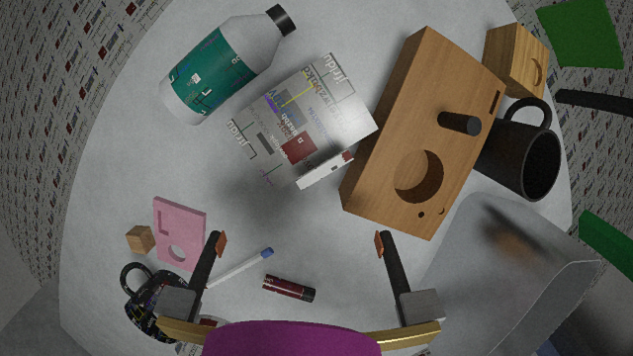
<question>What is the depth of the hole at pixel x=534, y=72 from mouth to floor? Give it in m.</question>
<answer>0.006 m.</answer>
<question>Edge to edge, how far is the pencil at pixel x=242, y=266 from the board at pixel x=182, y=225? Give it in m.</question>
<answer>0.015 m.</answer>
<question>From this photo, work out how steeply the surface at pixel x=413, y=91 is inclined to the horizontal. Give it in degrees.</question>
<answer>0 degrees.</answer>
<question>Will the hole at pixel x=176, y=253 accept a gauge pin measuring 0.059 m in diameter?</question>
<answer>No.</answer>
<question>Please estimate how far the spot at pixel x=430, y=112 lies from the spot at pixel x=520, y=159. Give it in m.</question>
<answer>0.090 m.</answer>
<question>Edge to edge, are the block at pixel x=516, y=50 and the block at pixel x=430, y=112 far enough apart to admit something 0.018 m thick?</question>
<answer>No.</answer>
